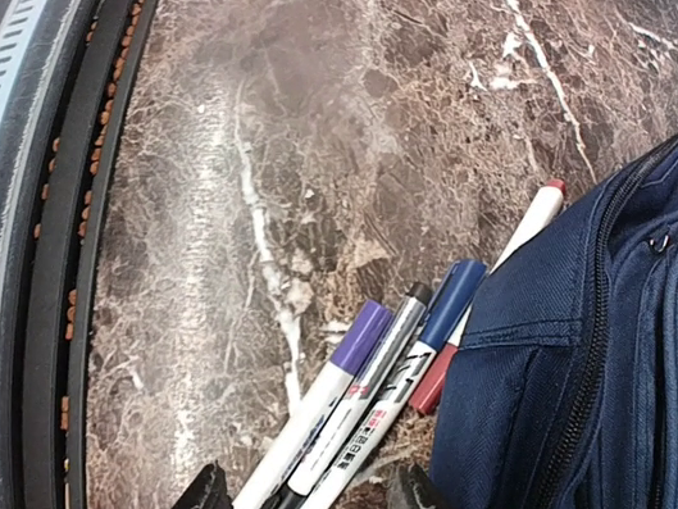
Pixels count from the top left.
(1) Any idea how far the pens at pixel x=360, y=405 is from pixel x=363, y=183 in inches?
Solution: 3.8
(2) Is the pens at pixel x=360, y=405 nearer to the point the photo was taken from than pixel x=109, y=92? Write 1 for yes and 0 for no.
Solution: 1
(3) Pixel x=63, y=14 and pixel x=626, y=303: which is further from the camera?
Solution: pixel x=63, y=14
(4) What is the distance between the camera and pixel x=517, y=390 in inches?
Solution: 5.0
